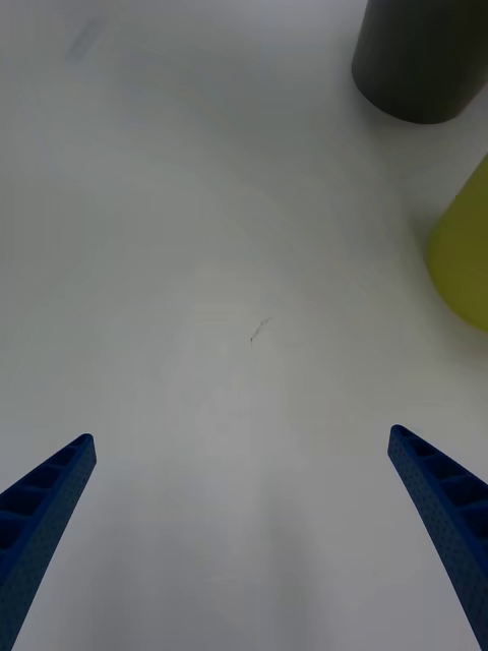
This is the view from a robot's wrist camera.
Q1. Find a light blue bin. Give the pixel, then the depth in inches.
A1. Not in the image.

Q2. From this vantage point, how far off is the spot at (298, 577) in inches? Just the number.
A2. 11.3

Q3. Estimate depth: the green bin. [inches] Just the number.
A3. 13.8

